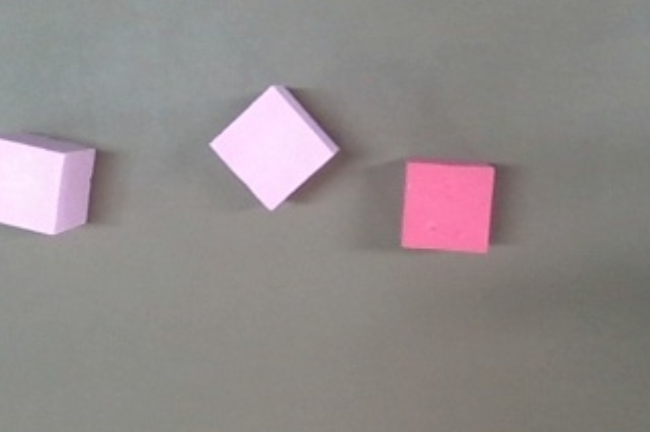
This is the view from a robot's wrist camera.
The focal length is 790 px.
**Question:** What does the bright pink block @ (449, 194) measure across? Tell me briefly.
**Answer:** Width-wise, the bright pink block @ (449, 194) comes in at 5.9 cm.

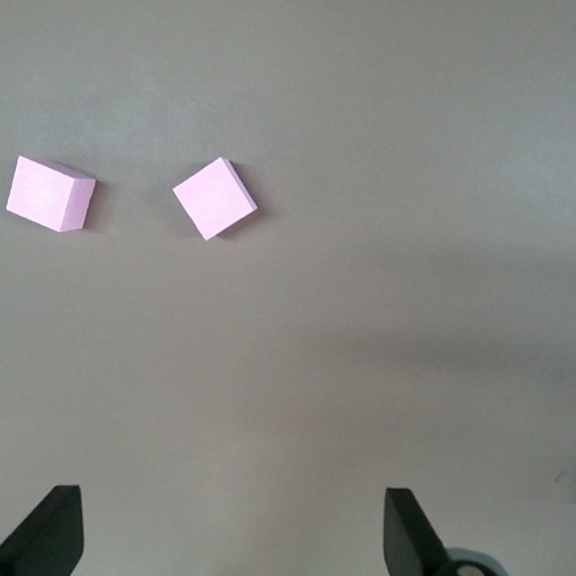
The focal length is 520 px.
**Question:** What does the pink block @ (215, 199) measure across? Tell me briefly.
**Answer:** Width-wise, the pink block @ (215, 199) comes in at 6.2 cm.

